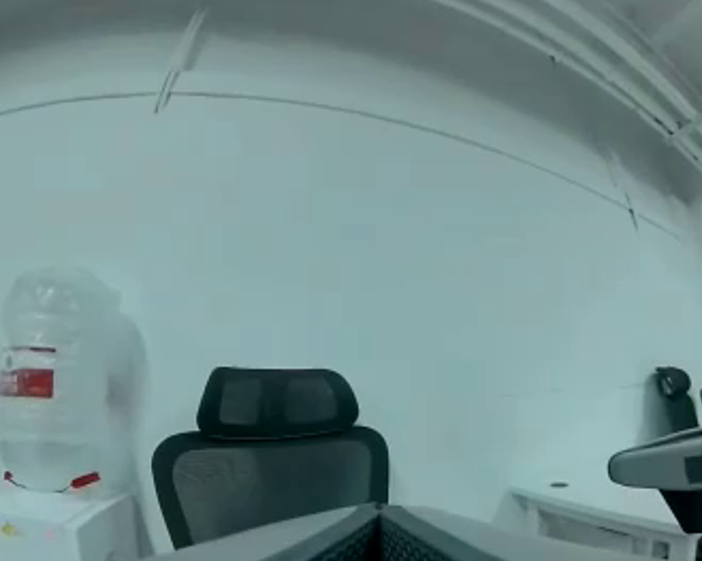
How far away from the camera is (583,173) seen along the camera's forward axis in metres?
1.679

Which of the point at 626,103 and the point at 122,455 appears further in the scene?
the point at 626,103

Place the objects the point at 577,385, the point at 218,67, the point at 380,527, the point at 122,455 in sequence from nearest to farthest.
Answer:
the point at 380,527, the point at 122,455, the point at 577,385, the point at 218,67

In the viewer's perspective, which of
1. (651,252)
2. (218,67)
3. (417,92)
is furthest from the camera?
(651,252)

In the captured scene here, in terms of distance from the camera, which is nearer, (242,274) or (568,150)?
(242,274)

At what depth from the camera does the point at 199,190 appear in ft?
3.292

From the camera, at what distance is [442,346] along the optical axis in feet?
3.267

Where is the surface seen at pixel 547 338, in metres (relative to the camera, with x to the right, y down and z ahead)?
(0.775, 0.203, 1.126)

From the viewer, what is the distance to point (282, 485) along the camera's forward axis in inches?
23.44

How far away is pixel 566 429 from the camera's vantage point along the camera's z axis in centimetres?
99.3

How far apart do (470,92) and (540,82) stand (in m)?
0.881

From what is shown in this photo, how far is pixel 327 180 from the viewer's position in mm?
1134

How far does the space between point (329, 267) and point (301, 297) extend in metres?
0.132

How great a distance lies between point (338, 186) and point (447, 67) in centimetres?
116.5

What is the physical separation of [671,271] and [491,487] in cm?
209.7

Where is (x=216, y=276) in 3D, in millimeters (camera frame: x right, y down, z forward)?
(-385, -21, 910)

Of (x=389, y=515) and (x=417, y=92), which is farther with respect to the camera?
(x=417, y=92)

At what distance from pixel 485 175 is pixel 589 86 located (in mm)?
1893

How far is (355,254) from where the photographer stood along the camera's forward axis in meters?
1.044

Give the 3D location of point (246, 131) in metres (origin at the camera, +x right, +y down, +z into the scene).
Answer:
(-0.374, -0.545, 1.138)

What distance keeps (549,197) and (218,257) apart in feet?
4.952

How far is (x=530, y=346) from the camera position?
3.575 ft

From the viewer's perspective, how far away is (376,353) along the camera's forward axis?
3.063ft
